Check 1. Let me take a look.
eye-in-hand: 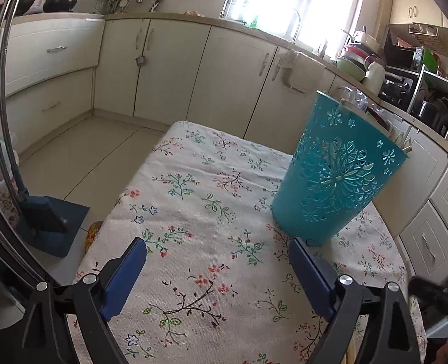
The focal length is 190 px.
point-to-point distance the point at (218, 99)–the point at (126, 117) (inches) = 25.0
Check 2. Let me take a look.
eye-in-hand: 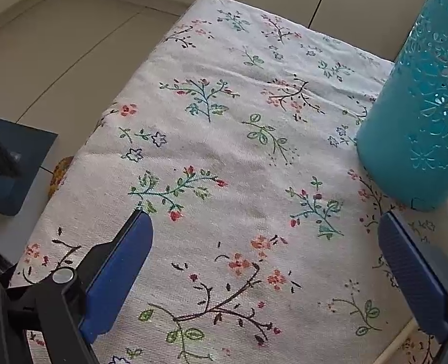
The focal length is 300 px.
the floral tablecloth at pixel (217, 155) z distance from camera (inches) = 7.2
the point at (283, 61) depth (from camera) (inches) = 10.3
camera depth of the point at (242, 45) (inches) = 10.2
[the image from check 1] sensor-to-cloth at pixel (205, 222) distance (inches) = 7.7
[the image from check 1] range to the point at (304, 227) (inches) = 8.0
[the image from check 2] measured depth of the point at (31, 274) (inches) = 4.4
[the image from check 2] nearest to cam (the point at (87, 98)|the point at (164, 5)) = point at (87, 98)
